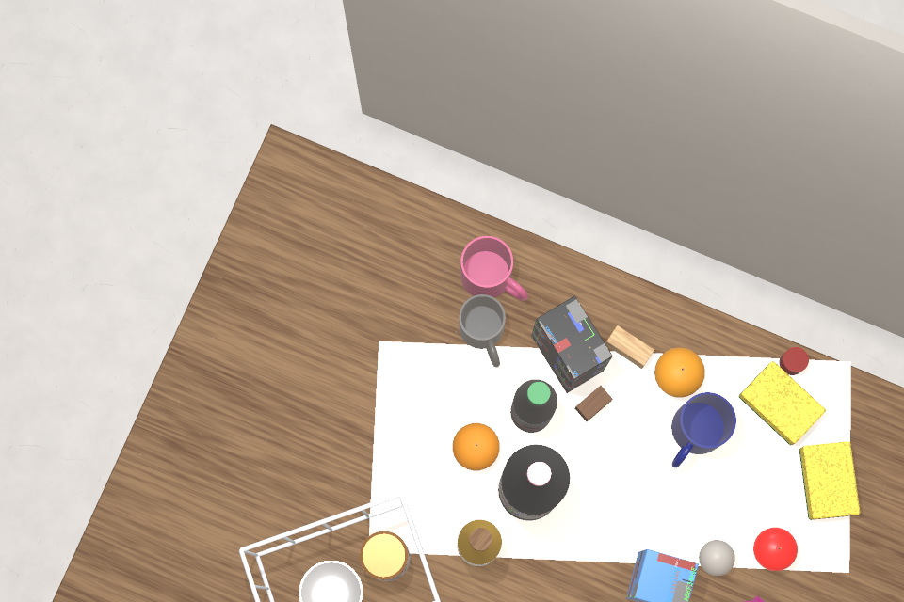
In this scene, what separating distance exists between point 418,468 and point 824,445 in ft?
1.899

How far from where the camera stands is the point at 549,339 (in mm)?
2511

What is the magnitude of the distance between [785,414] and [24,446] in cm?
154.9

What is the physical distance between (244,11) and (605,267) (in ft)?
4.075

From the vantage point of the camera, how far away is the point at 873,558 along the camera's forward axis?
2.621 m

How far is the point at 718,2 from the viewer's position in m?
2.283

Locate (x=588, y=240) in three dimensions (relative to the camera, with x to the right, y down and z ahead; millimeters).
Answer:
(262, -117, 3546)

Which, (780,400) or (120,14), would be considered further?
(120,14)

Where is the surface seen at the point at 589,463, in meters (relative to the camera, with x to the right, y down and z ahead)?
(0.198, 0.233, 2.643)

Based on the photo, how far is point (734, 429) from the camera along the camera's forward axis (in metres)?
2.548

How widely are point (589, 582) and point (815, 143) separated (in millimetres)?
708

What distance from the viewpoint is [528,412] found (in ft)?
8.175

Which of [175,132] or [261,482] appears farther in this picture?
[175,132]

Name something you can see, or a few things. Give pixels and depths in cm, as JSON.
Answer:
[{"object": "can", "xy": [384, 556], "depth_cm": 249.9}, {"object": "block", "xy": [629, 347], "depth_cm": 263.8}]

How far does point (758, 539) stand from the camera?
2585mm

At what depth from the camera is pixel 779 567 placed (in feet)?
8.446

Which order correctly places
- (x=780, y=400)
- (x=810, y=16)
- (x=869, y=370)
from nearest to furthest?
(x=810, y=16) < (x=780, y=400) < (x=869, y=370)

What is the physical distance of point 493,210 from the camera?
355.6 cm
